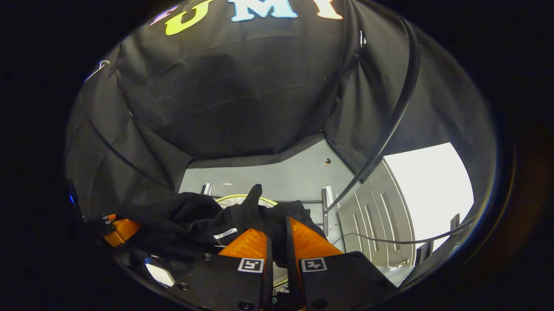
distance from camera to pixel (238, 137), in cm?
94.8 cm
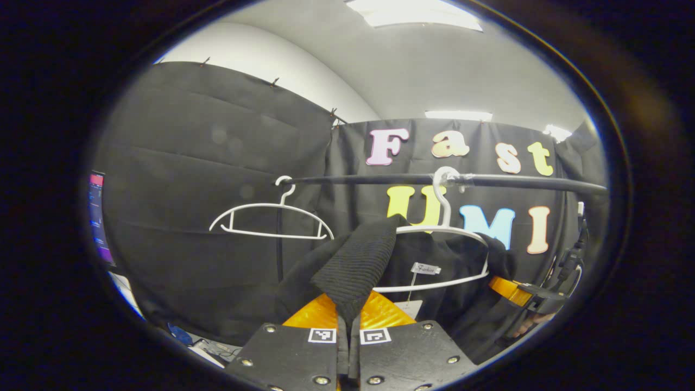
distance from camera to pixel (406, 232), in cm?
21.1 cm
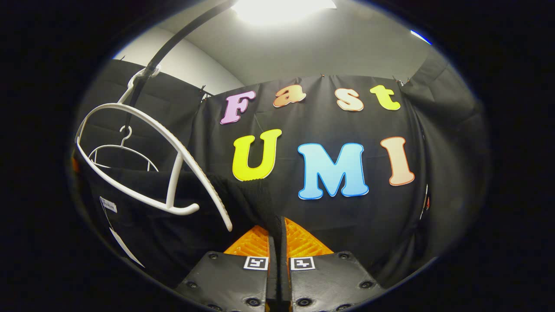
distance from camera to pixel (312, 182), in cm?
63.4 cm
